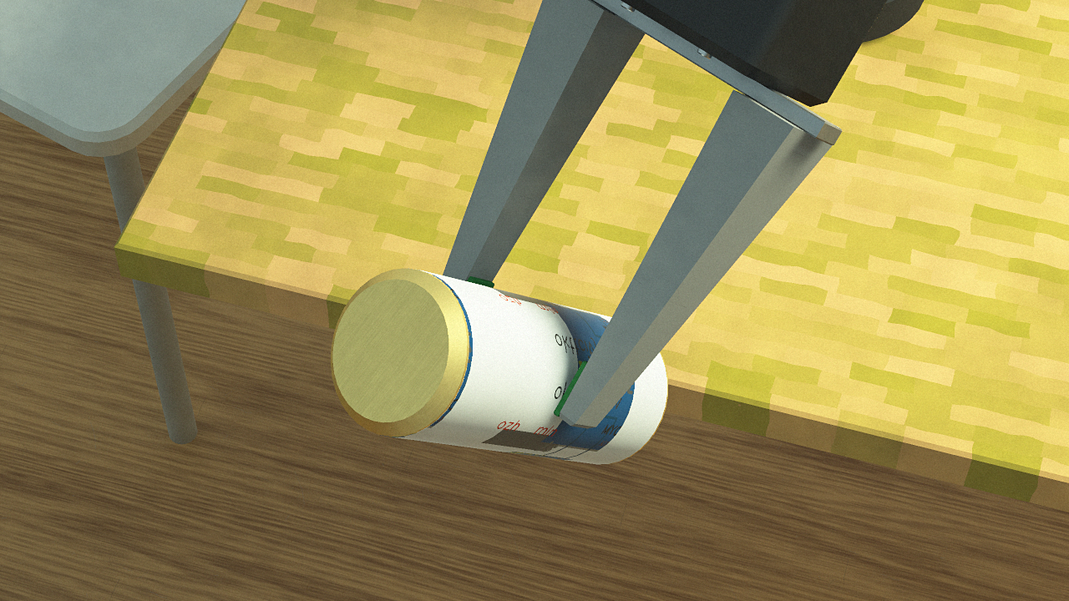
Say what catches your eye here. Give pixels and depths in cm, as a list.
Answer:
- can (480, 370): 65.9 cm

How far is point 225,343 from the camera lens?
85.13 inches

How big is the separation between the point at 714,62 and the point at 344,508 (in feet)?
4.626

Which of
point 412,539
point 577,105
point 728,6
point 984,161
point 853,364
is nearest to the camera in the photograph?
point 728,6

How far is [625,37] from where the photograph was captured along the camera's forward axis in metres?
0.717

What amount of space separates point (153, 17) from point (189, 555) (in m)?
0.525

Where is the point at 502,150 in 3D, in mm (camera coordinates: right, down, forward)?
(-11, -51, 720)

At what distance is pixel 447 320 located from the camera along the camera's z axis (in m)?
0.653

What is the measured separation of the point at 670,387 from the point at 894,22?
10.74 inches

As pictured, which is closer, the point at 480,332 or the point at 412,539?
the point at 480,332

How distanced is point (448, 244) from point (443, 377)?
1.507ft

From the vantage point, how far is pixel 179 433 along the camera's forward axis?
2073mm

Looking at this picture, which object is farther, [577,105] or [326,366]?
[326,366]

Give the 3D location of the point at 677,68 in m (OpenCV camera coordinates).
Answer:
(0.080, -0.129, 1.183)

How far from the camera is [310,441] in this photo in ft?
6.863

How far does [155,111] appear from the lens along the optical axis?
1743 mm

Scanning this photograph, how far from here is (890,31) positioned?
1194 millimetres

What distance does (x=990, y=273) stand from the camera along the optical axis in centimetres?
109.8
